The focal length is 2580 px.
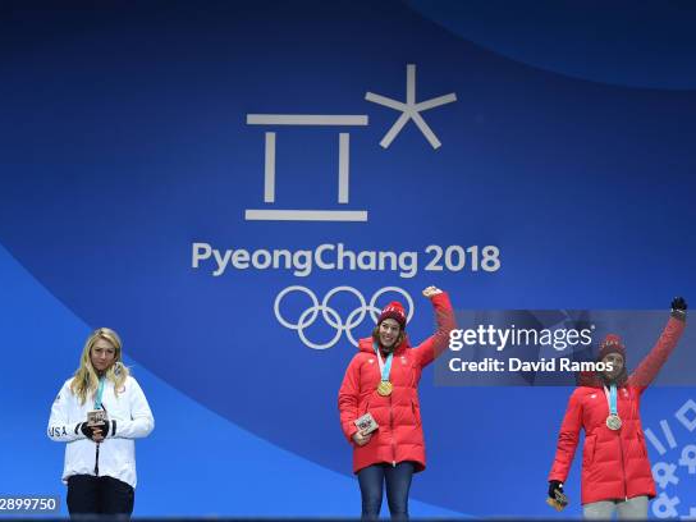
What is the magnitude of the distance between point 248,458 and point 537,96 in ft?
10.2

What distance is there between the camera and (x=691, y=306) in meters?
17.2

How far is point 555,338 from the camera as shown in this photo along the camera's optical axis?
17.1m

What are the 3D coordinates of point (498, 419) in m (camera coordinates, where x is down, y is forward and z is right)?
(1.05, 17.10, 1.00)

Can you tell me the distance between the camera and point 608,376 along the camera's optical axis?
48.3ft

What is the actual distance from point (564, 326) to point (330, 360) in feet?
5.17

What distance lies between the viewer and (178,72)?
1762 cm

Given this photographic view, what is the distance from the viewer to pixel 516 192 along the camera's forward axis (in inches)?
681

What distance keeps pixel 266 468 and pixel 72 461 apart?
3.52 meters

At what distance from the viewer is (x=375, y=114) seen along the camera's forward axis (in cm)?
1744

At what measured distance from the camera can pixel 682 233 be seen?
1721cm

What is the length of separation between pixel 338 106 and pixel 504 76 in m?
1.15

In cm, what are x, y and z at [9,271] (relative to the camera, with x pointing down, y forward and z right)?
(7, 1744, -229)

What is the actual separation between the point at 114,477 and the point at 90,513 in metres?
0.23

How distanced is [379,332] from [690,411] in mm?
3076

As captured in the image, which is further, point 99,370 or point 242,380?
point 242,380

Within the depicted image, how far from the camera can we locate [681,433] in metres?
17.0

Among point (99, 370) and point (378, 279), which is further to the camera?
point (378, 279)

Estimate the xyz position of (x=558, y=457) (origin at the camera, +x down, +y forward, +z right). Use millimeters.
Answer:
(1117, 14665, 1197)

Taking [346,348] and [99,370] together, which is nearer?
[99,370]

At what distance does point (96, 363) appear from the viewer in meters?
14.1
